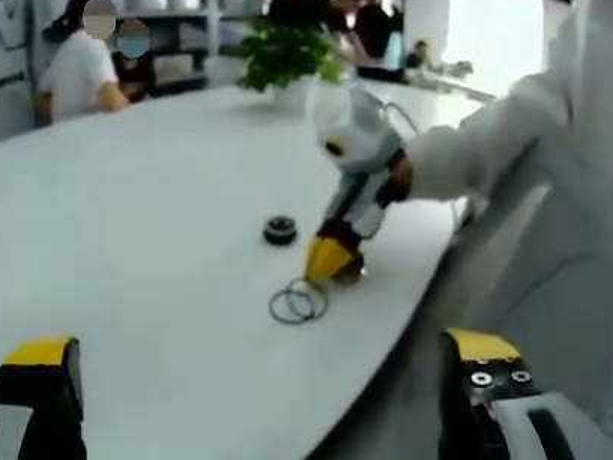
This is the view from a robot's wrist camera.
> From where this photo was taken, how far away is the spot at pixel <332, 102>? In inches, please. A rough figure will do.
45 inches
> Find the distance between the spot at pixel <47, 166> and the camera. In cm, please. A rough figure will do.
53 centimeters
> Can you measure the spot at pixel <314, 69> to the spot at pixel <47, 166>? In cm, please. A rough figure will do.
77 centimeters
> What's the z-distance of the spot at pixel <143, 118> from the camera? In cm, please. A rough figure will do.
87 centimeters
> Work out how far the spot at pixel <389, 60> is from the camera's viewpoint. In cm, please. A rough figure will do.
192 centimeters
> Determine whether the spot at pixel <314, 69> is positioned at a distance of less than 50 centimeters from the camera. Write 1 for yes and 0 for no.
0
